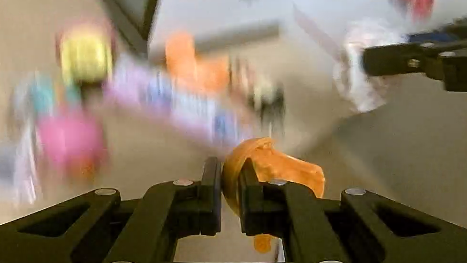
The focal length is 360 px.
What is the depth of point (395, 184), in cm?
33.6
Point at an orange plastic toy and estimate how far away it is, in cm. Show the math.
Pixel: (194, 74)
Edges: (165, 48), (227, 85)
Apparent span = √((227 − 165)² + (85 − 48)²) = 72 px
Real span ≈ 6.1 cm
Depth = focal length × real span ÷ apparent span = 360 × 6.1 ÷ 72 = 30.5 cm
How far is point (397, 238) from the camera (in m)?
0.07
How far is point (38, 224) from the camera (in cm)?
7.3
